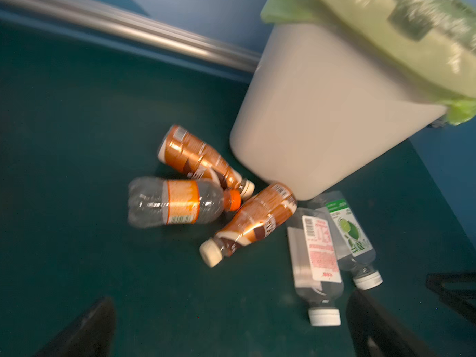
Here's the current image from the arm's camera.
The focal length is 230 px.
> Would moving the gripper right in the camera's view bring it closer to the bottle at (164, 202)?
no
> If the bottle at (164, 202) slid sideways at a constant speed, which way, left or right, would get it out of the photo sooner?
left
